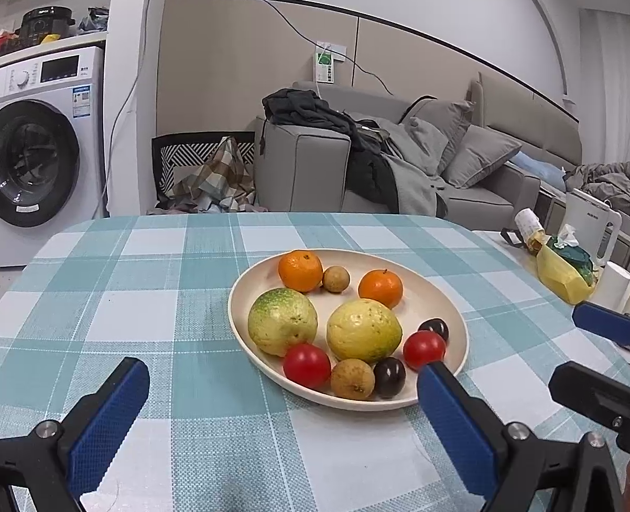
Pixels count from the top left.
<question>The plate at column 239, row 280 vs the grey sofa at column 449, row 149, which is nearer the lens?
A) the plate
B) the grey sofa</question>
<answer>A</answer>
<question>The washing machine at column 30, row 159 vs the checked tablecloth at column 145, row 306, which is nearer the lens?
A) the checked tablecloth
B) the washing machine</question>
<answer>A</answer>
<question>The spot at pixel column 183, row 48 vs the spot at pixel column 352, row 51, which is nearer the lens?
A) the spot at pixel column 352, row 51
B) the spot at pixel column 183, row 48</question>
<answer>B</answer>
